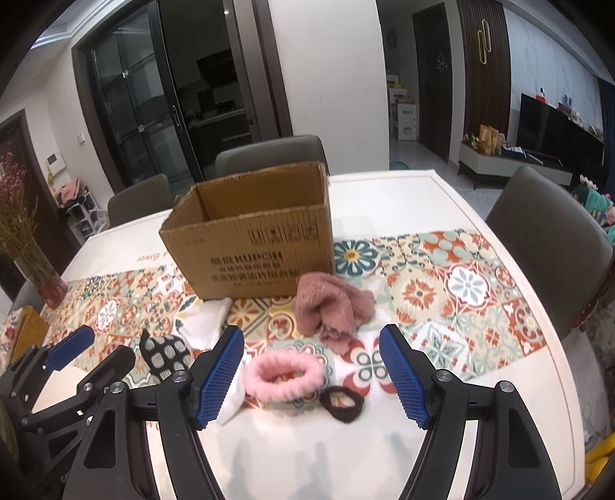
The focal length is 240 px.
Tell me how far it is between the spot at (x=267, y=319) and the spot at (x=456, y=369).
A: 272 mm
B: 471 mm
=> A
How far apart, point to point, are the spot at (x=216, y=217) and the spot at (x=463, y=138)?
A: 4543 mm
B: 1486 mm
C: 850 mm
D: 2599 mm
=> D
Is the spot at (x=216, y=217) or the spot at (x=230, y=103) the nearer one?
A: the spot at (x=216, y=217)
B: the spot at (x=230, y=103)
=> A
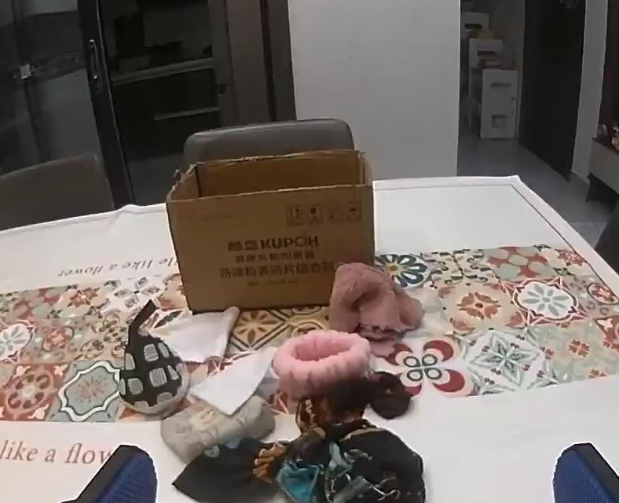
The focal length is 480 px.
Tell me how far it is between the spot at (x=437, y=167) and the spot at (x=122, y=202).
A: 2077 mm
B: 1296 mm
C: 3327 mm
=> B
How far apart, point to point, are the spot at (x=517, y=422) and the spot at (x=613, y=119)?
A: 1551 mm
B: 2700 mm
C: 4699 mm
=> B
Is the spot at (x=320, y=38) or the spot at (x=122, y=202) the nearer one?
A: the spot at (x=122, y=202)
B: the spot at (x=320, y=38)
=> B
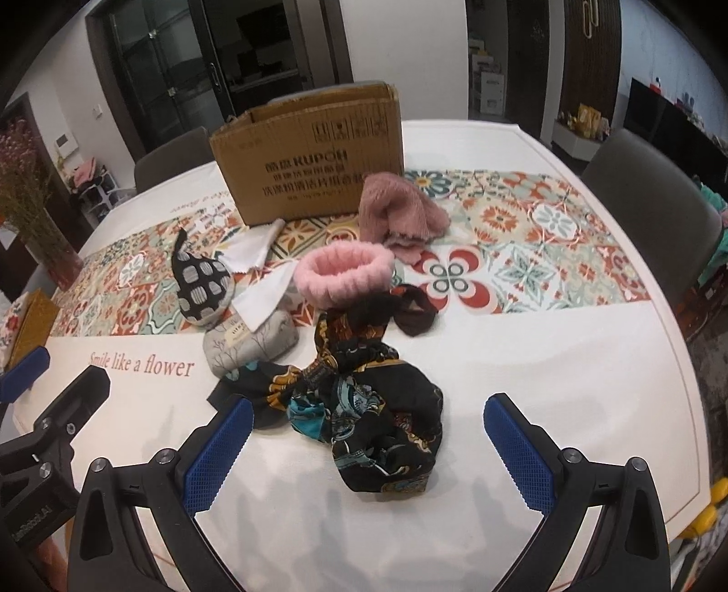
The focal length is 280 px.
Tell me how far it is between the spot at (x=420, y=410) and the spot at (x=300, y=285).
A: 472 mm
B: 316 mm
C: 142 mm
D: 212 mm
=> C
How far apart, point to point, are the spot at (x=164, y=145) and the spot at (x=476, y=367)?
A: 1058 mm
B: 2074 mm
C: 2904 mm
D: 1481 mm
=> A
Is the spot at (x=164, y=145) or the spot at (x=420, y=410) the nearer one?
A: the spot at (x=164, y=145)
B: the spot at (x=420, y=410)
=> B
